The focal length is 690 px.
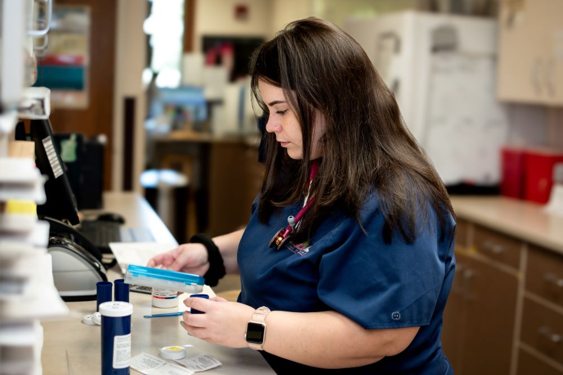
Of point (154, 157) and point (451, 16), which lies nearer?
point (451, 16)

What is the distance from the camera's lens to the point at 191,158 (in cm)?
610

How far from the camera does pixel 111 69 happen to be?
157 inches

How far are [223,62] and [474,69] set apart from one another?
12.8 ft

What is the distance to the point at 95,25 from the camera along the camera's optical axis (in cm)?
392

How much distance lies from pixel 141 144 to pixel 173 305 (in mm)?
2667

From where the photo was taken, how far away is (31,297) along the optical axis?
2.74 ft

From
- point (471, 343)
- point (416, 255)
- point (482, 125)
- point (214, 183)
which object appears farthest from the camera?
point (214, 183)

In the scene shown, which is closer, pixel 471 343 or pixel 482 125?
pixel 471 343

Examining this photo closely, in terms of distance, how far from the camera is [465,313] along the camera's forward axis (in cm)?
318

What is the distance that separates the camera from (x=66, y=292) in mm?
1606

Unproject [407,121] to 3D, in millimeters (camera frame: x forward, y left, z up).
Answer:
(3670, -672, 352)

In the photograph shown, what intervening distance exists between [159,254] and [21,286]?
3.36ft

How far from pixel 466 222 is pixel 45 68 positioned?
2.44 meters

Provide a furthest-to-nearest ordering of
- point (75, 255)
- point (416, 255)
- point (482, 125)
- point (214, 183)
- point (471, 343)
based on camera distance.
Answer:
point (214, 183) → point (482, 125) → point (471, 343) → point (75, 255) → point (416, 255)

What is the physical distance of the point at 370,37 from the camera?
3984mm

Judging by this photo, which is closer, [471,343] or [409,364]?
[409,364]

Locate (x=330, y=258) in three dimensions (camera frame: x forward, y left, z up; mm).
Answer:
(1286, -92, -133)

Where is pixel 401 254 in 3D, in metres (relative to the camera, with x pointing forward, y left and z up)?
(1.26, -0.22, -0.12)

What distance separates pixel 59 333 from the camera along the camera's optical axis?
1.41m

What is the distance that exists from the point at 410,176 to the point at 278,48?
14.8 inches

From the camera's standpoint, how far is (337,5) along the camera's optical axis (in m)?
5.02

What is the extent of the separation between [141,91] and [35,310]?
331cm
